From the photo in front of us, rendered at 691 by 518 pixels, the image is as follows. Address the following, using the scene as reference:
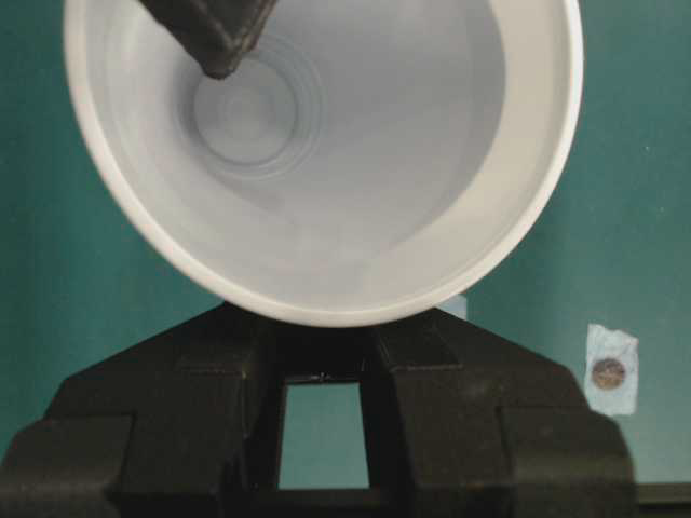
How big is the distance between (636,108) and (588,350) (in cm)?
8.2

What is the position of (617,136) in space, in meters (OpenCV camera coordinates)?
(0.093, -0.039, 0.225)

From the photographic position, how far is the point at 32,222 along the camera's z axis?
235 millimetres

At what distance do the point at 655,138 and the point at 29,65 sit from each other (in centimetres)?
20.9

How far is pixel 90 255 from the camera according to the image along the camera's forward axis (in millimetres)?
236

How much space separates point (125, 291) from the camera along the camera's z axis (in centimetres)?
23.7

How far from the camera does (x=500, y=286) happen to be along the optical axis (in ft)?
0.762

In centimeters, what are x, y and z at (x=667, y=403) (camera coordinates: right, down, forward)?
(11.5, 5.1, 23.5)

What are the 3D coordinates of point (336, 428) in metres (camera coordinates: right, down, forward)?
(0.001, 0.061, 0.240)

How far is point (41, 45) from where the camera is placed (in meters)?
0.227

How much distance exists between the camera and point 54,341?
0.786ft

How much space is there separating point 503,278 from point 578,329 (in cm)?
3.1

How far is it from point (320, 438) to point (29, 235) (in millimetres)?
123

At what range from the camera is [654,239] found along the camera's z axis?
229 mm

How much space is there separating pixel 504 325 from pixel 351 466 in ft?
0.239

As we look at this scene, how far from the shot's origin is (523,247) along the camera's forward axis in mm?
231

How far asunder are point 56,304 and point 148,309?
3.2cm

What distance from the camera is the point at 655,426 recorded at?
237 mm
